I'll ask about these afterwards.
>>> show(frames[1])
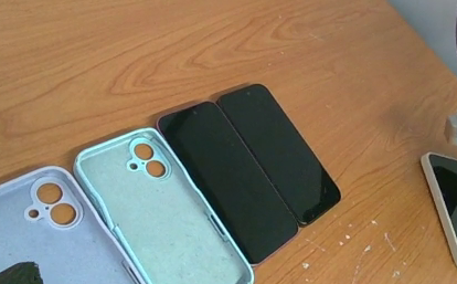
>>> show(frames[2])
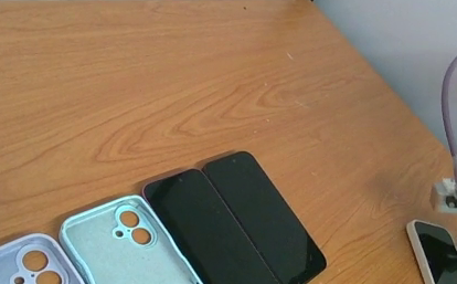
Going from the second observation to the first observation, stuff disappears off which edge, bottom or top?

top

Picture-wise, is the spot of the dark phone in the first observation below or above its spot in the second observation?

above

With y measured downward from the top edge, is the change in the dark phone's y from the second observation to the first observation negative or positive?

negative

